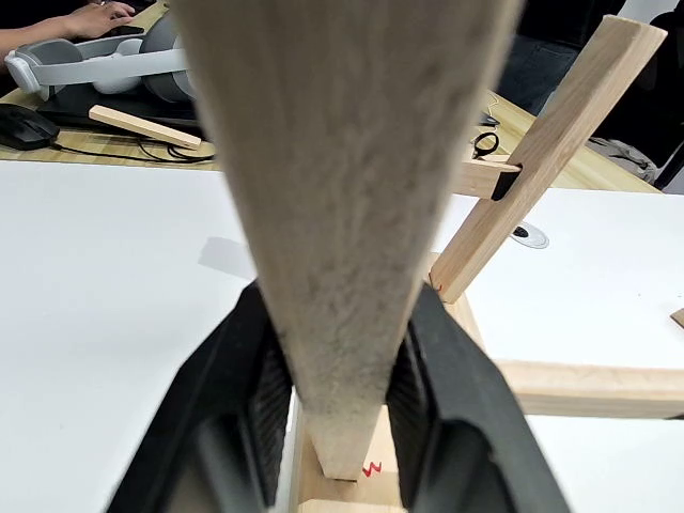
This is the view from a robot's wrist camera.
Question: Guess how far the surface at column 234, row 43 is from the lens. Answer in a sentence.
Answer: The camera depth at the surface at column 234, row 43 is 3.4 cm.

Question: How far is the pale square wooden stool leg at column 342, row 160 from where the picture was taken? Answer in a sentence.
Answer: The estimated depth of the pale square wooden stool leg at column 342, row 160 from the camera is 3.9 cm.

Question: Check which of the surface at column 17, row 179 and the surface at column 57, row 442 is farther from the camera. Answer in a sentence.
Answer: Comparing the surface at column 57, row 442 and the surface at column 17, row 179, the more distant object is the surface at column 17, row 179.

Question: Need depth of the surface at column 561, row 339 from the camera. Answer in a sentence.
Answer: The camera is separated from the surface at column 561, row 339 by 28.4 cm.

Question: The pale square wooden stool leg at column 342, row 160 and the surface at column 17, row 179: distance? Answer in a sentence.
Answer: The pale square wooden stool leg at column 342, row 160 and the surface at column 17, row 179 are 42.3 cm apart.

